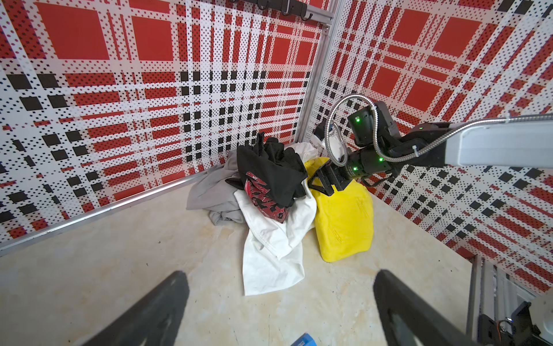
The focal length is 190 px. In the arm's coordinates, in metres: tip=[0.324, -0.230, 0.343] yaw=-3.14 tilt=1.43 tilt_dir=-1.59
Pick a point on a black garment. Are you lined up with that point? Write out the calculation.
Black garment: at (271, 167)
Spot straight below the gripper: below the image
Offset right in the image ≈ 0.009 m
Offset up in the image ≈ 0.304 m
Image right, in the arm's axes = (cos(yaw), sin(yaw)) = (cos(-3.14), sin(-3.14)) = (-1.000, -0.002)
Image up, in the arm's axes = (-sin(yaw), cos(yaw)) = (0.002, -1.000)
Move = offset right * image right + offset up * image up = 0.009 * (-1.000, -0.002) + 0.304 * (0.002, -1.000) = (-0.008, -0.304) m
Goal = tip + move = (0.324, -0.230) + (-0.008, -0.304) = (0.316, -0.534) m
Distance to move = sqrt((-0.008)^2 + (-0.304)^2) = 0.304 m
Lined up (within 0.02 m)? 0.304 >= 0.02, so no
